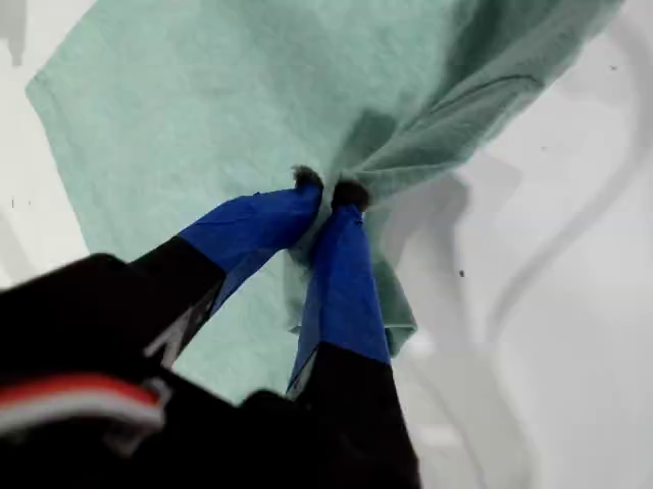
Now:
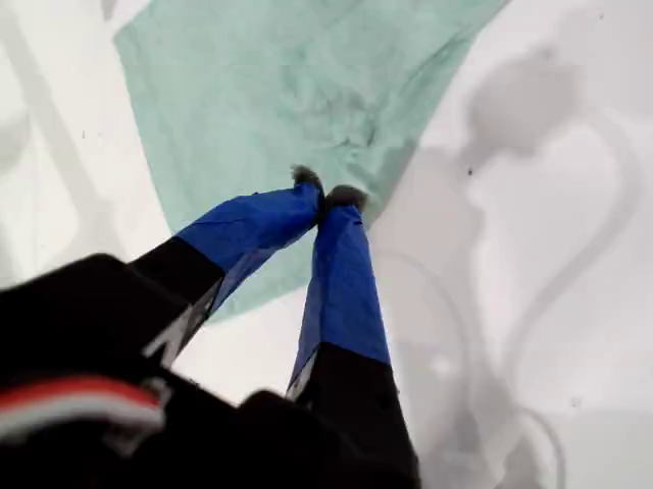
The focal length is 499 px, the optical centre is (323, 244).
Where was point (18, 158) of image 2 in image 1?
out of view
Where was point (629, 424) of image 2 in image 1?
out of view
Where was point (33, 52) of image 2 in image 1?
out of view
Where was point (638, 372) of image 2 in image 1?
out of view
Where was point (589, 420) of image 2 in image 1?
out of view
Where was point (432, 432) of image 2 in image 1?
out of view
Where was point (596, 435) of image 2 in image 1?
out of view
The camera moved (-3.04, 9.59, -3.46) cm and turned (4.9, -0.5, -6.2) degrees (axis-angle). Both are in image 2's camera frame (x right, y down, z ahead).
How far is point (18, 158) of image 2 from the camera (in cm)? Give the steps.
Match in image 1: out of view, so can't triangulate
Depth by eye ≈ 51.0 cm
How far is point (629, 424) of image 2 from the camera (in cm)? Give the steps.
Match in image 1: out of view, so can't triangulate
Depth by eye ≈ 24.0 cm
